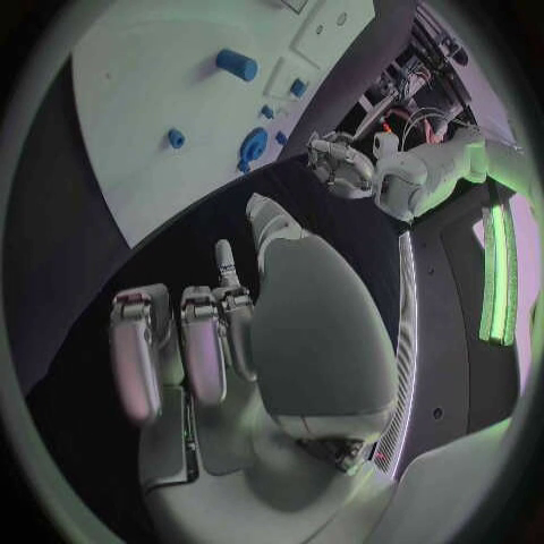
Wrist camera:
- pixel (390, 300) range from camera: 1.309 m.
- pixel (303, 121) range from camera: 0.312 m.
- pixel (195, 200) range from camera: 0.248 m.
- pixel (295, 176) range from camera: 1.000 m.
- pixel (167, 202) range from camera: 0.186 m.
- pixel (393, 309) range from camera: 1.311 m.
